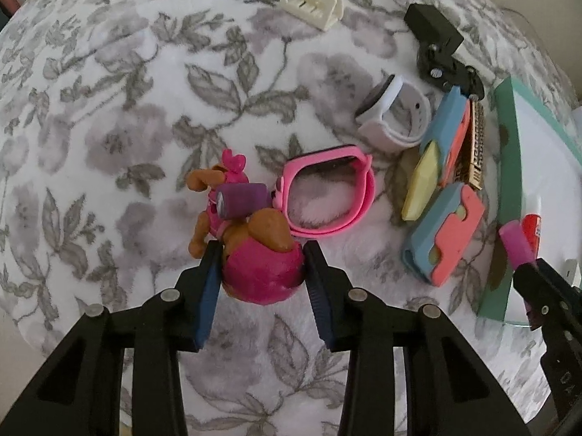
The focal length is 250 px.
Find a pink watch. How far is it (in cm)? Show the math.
Pixel: (329, 158)
Opposite edges: (315, 151), (334, 234)
Span in the image = sqrt((334 - 315)^2 + (234 - 151)^2) = 85 px
True span ≈ 4.9 cm
Distance = focal length * true span / span in the image = 250 * 4.9 / 85 = 14.4 cm
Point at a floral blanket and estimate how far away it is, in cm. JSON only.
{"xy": [156, 54], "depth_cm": 18.7}
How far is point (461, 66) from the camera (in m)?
0.15
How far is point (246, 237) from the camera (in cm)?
10.5
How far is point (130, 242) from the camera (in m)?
0.15
